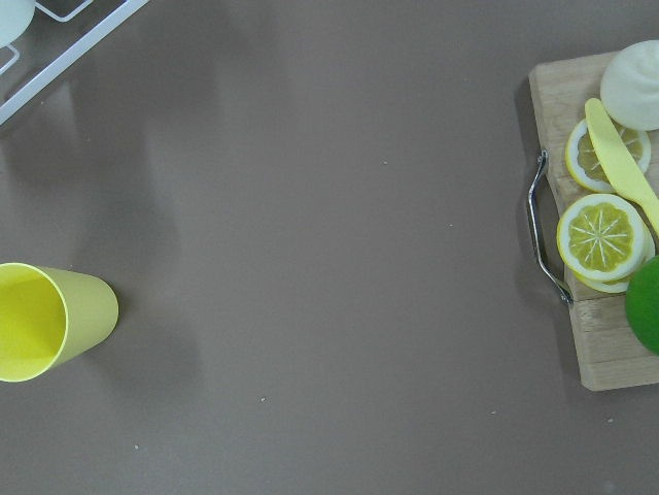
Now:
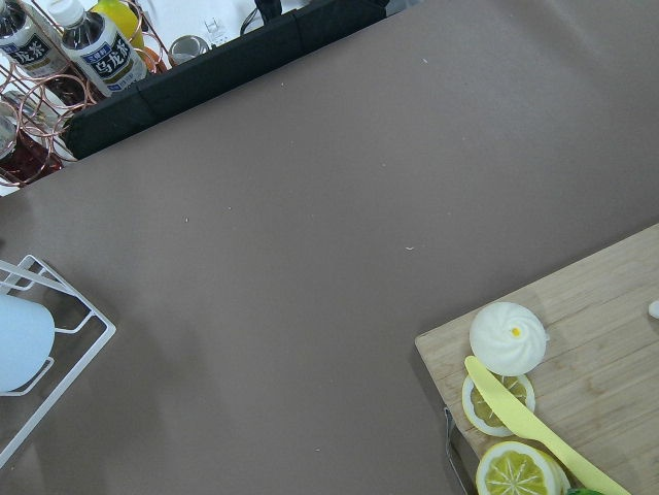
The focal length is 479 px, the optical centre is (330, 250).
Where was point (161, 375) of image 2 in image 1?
[223, 40]
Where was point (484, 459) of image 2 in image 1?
[574, 205]
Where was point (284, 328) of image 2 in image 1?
[379, 21]
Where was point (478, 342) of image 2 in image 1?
[615, 79]
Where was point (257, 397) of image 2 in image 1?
[330, 91]
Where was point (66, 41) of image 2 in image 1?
out of view
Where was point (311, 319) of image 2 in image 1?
[413, 18]
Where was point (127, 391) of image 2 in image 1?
[181, 48]
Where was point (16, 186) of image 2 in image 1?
out of view
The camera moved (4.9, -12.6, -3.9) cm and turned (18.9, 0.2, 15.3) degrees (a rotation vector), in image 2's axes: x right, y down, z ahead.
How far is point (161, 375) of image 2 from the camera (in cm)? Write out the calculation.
In image 1: (223, 40)
Lens distortion: small
With the camera's turn undone = (223, 40) rotated by (-18.9, -0.2, -15.3) degrees = (201, 241)
Shift in y = 241 − 375 = -134 px
Pixels from centre = 241 − 250 = -9 px
Depth = (focal length × move down − pixels from centre × move ahead) ÷ shift = (479 × (-12.6) − (-9) × (-3.9)) ÷ (-134) = (-6035.4 − 35.1) ÷ (-134) = -6070.5 ÷ (-134) = 45.3 cm
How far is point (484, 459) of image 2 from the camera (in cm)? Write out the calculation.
In image 1: (574, 205)
Lens distortion: small
With the camera's turn undone = (574, 205) rotated by (-18.9, -0.2, -15.3) degrees = (573, 299)
Shift in y = 299 − 459 = -160 px
Pixels from centre = 299 − 250 = 49 px
Depth = (focal length × move down − pixels from centre × move ahead) ÷ shift = (479 × (-12.6) − 49 × (-3.9)) ÷ (-160) = (-6035.4 − (-191.1)) ÷ (-160) = -5844.3 ÷ (-160) = 36.5 cm
